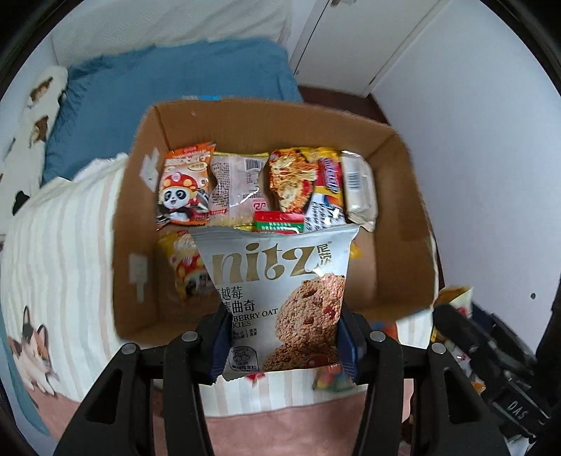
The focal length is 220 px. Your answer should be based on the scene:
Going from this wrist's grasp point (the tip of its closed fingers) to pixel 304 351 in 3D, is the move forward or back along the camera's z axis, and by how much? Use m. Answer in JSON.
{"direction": "back", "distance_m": 0.038}

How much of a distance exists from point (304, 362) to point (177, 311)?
201mm

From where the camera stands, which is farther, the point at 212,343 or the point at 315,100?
the point at 315,100

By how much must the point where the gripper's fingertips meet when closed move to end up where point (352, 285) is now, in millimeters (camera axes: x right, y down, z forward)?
(95, 27, 169)

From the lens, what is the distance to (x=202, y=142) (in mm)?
256

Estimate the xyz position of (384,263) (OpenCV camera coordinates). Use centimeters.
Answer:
(14.4, 3.1, 29.7)

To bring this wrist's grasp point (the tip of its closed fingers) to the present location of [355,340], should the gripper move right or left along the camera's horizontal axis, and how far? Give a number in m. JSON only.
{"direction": "right", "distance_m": 0.027}

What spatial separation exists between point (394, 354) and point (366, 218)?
0.26 m

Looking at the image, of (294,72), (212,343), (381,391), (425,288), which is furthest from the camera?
(294,72)

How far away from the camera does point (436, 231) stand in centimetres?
143.3

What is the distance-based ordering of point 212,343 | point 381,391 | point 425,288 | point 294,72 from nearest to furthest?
point 381,391 → point 212,343 → point 425,288 → point 294,72

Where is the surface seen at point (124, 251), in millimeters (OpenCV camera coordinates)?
(-152, 9, 163)

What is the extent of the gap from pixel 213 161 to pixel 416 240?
0.28 m

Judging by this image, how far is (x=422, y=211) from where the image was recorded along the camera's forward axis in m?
0.24

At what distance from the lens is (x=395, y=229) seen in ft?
0.92

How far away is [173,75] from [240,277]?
1227 millimetres

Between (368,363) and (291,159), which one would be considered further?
(291,159)

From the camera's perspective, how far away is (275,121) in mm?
240

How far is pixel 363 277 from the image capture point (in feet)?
1.01

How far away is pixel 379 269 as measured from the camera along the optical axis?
0.30 m

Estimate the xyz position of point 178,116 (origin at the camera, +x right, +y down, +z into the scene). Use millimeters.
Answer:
(-130, -150, 205)

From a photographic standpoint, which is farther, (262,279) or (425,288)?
(425,288)

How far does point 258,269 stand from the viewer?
94 mm

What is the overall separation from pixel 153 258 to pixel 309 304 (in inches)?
8.44

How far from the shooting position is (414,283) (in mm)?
244

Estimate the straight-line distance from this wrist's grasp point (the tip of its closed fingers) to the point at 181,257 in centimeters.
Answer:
14.0

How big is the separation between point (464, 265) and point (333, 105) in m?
1.64
